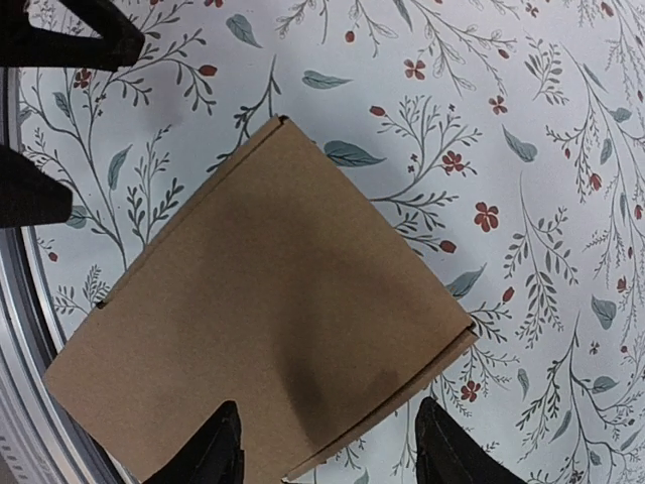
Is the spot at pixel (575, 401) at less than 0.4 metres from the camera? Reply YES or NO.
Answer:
YES
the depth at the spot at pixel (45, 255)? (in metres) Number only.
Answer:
0.178
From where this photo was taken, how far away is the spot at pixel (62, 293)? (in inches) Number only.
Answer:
7.1
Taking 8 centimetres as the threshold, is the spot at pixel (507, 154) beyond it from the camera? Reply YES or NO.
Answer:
YES
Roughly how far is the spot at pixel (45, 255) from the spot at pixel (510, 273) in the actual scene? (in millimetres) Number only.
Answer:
296
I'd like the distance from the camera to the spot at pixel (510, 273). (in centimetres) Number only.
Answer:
18.0
